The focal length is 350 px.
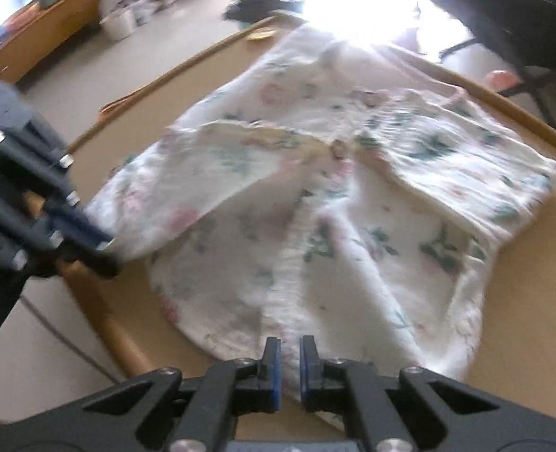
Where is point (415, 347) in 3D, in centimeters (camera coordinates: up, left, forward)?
(-5.5, -6.4, 14.8)

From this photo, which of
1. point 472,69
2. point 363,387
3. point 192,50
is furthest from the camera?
point 192,50

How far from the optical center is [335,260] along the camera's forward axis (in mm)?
183

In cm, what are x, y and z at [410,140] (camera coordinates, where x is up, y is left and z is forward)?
(6.5, -9.7, 24.4)

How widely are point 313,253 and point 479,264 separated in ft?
0.316

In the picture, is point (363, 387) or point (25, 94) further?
point (25, 94)

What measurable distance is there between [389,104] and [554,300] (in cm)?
20.0

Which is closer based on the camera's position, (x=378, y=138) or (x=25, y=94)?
(x=378, y=138)

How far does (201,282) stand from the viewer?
0.687ft

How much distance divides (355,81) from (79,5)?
2225 mm

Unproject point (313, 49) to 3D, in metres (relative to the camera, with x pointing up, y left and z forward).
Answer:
(0.167, -0.032, 0.302)

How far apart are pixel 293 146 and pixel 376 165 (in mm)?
58

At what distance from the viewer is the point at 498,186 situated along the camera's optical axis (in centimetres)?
20.6

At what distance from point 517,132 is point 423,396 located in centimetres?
29.7

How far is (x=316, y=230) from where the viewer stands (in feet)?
0.651

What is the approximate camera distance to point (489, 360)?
0.165 m

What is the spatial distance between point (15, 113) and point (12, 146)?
0.027 m

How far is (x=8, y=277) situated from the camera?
0.126m

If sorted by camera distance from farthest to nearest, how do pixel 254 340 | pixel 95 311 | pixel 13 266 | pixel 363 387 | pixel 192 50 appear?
pixel 192 50, pixel 95 311, pixel 254 340, pixel 13 266, pixel 363 387

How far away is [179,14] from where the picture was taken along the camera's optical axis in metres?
1.687

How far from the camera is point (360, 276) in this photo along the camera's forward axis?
17.3 centimetres

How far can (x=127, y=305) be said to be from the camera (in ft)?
0.698

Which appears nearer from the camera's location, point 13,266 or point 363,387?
point 363,387
